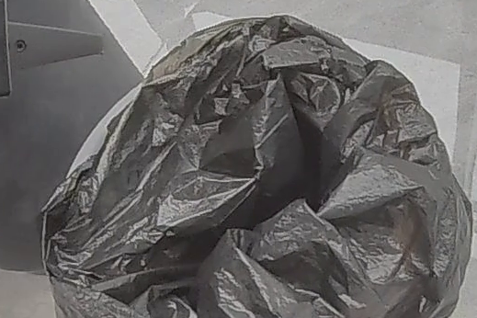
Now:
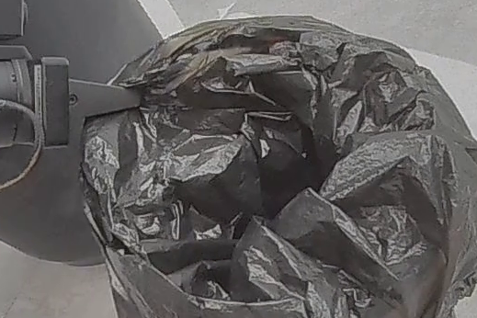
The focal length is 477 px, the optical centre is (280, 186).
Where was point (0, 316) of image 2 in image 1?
out of view
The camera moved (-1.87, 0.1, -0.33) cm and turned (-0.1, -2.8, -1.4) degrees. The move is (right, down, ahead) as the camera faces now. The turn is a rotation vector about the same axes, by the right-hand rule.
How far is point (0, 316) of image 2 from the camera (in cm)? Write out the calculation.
Match in image 1: out of view, so can't triangulate
Depth ≈ 59.1 cm
